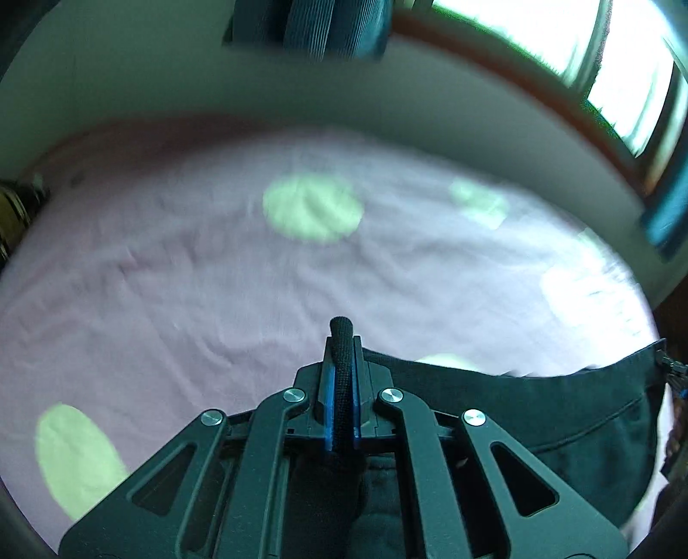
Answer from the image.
Find a pink bedsheet and give the pixel.
(172, 267)
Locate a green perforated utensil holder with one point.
Not visible.
If I'm looking through this camera, how far away is the surface at (313, 326) (centimeters)? Roughly is fine. Spell it out.
Twenty centimetres.
Does the surface at (418, 290) or the surface at (342, 369) sit farther from the camera?
The surface at (418, 290).
